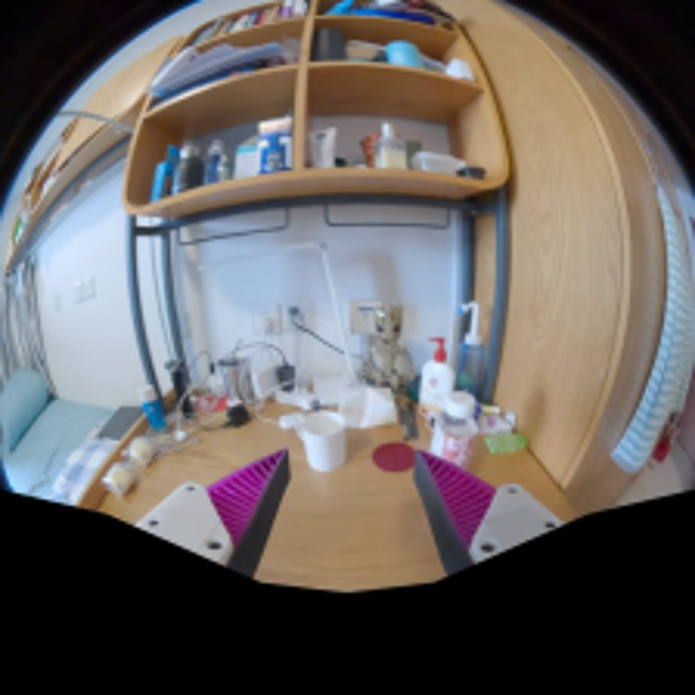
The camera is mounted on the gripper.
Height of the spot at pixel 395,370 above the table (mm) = 86
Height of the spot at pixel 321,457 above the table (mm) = 39
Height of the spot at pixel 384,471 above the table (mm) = 0
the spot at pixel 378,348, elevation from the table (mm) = 141
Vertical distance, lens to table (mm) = 369
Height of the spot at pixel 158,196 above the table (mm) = 536
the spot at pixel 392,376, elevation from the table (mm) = 76
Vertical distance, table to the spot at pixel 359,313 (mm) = 208
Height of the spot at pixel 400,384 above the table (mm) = 51
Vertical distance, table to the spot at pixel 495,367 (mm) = 106
